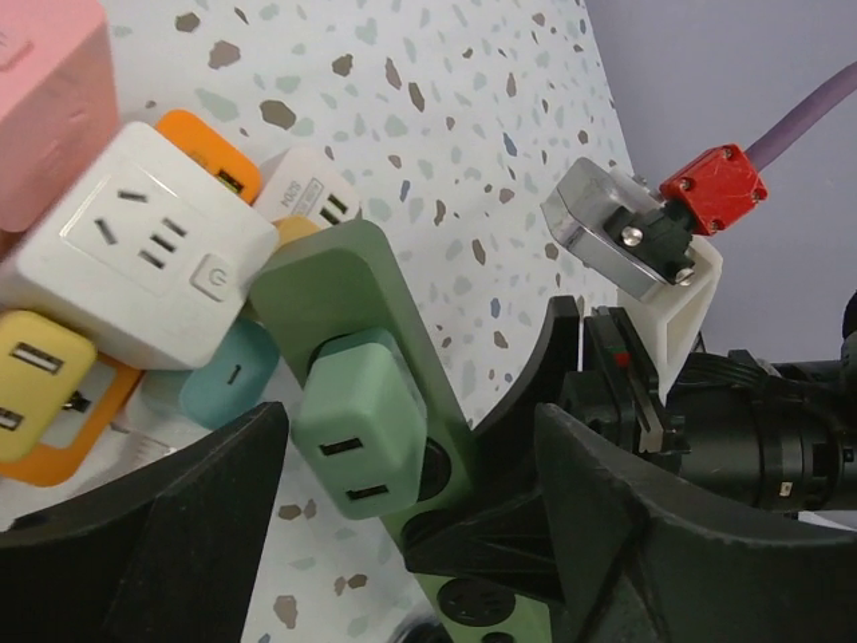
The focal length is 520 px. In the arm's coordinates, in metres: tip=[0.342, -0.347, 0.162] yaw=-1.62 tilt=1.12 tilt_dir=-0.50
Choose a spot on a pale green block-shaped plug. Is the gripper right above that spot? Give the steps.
Pale green block-shaped plug: pixel (362, 427)
Spot straight below the gripper: (397, 411)
Offset right in the image: about -0.015 m
Offset up in the image: about -0.004 m
Image right, in the arm's axes = (cos(yaw), sin(yaw)) = (cos(-1.62), sin(-1.62)) = (-0.049, -0.999)
Image up, in the arm's axes = (-sin(yaw), cos(yaw)) = (0.999, -0.049)
Move = offset right * image right + offset up * image up = -0.015 * (-0.049, -0.999) + (-0.004) * (0.999, -0.049) = (-0.003, 0.015) m
Target = tip + move = (0.342, -0.347) + (-0.003, 0.015) = (0.339, -0.332) m
Length of the move = sqrt((-0.003)^2 + 0.015^2) = 0.015 m
Lined up (within 0.02 m)? 0.015 < 0.02, so yes
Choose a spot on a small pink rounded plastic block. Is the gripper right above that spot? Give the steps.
Small pink rounded plastic block: pixel (58, 93)
Spot straight below the gripper: (397, 411)
Offset right in the image: about -0.081 m
Offset up in the image: about 0.090 m
Image right, in the arm's axes = (cos(yaw), sin(yaw)) = (cos(-1.62), sin(-1.62)) = (-0.049, -0.999)
Image up, in the arm's axes = (-sin(yaw), cos(yaw)) = (0.999, -0.049)
Move = offset right * image right + offset up * image up = -0.081 * (-0.049, -0.999) + 0.090 * (0.999, -0.049) = (0.094, 0.077) m
Target = tip + move = (0.342, -0.347) + (0.094, 0.077) = (0.436, -0.270) m
Length of the move = sqrt(0.094^2 + 0.077^2) = 0.122 m
Lined up (within 0.02 m)? 0.122 >= 0.02, so no
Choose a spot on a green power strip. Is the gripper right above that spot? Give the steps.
Green power strip: pixel (335, 284)
Spot straight below the gripper: (397, 411)
Offset right in the image: about -0.007 m
Offset up in the image: about 0.040 m
Image right, in the arm's axes = (cos(yaw), sin(yaw)) = (cos(-1.62), sin(-1.62)) = (-0.049, -0.999)
Image up, in the arm's axes = (-sin(yaw), cos(yaw)) = (0.999, -0.049)
Move = offset right * image right + offset up * image up = -0.007 * (-0.049, -0.999) + 0.040 * (0.999, -0.049) = (0.040, 0.005) m
Target = tip + move = (0.342, -0.347) + (0.040, 0.005) = (0.382, -0.342) m
Length of the move = sqrt(0.040^2 + 0.005^2) = 0.040 m
Lined up (within 0.02 m)? 0.040 >= 0.02, so no
